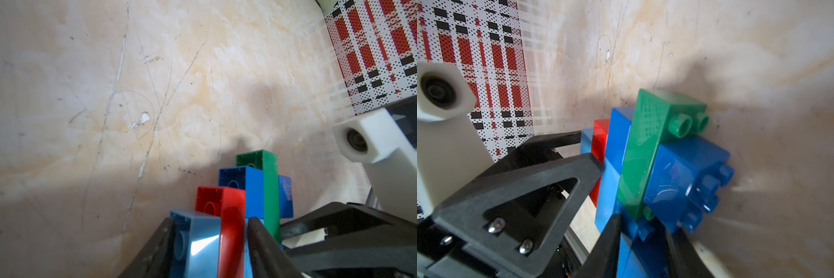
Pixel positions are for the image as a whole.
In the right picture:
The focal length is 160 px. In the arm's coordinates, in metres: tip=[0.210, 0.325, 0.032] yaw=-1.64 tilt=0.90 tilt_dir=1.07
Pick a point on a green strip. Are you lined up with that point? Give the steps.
Green strip: at (648, 149)
Where the gripper would land if lowered vertically: (641, 226)
Offset right in the image ≈ 0.016 m
Offset up in the image ≈ 0.048 m
Image right, in the arm's axes = (cos(yaw), sin(yaw)) = (cos(-1.64), sin(-1.64)) = (-0.069, -0.998)
Image up, in the arm's axes = (-sin(yaw), cos(yaw)) = (0.998, -0.069)
Move = offset right × image right + offset up × image up = 0.016 × (-0.069, -0.998) + 0.048 × (0.998, -0.069) = (0.047, -0.019) m
Target = tip + move = (0.210, 0.325) + (0.047, -0.019) = (0.257, 0.306) m
Length of the move = √(0.047² + (-0.019)²) = 0.051 m
Lined up (within 0.02 m)? 0.051 ≥ 0.02, so no
